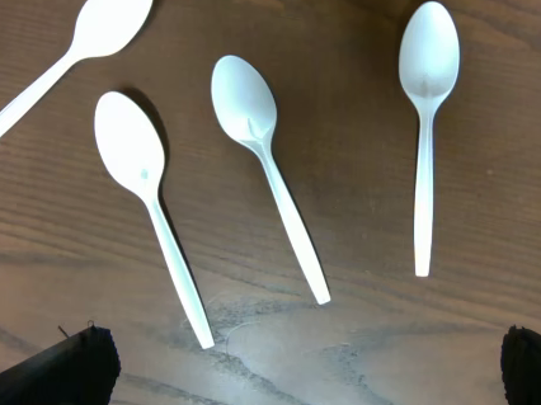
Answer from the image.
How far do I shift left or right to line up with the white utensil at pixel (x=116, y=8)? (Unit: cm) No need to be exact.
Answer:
Estimate: 12 centimeters to the left.
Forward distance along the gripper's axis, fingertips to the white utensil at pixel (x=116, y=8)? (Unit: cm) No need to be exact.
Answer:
That'd be 21 centimeters.
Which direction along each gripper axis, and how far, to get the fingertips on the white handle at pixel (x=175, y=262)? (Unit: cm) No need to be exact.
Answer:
The gripper should go 8 centimeters to the left, 8 centimeters down and 15 centimeters forward.
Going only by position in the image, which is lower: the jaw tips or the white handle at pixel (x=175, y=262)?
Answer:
In the image, the jaw tips appear lower than the white handle at pixel (x=175, y=262).
